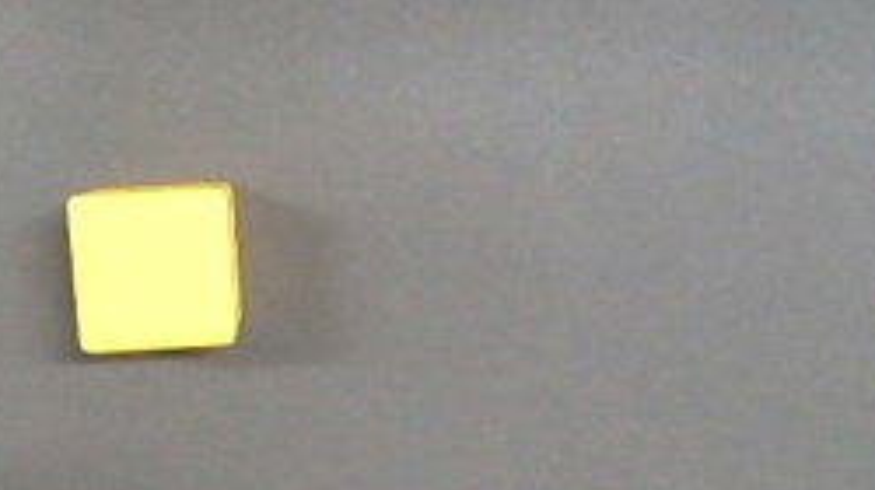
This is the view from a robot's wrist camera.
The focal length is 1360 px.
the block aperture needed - 5.1 cm.
